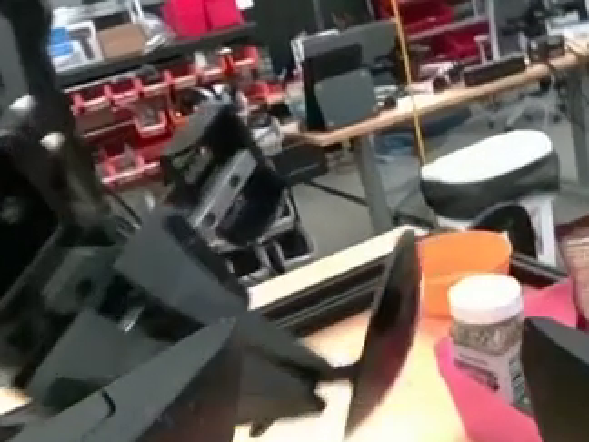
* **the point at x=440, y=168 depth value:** 1999 millimeters
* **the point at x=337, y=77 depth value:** 2235 millimeters
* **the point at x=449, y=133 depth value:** 3565 millimeters
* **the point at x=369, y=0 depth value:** 4812 millimeters
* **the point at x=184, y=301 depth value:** 183 millimeters
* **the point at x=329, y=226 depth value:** 3402 millimeters
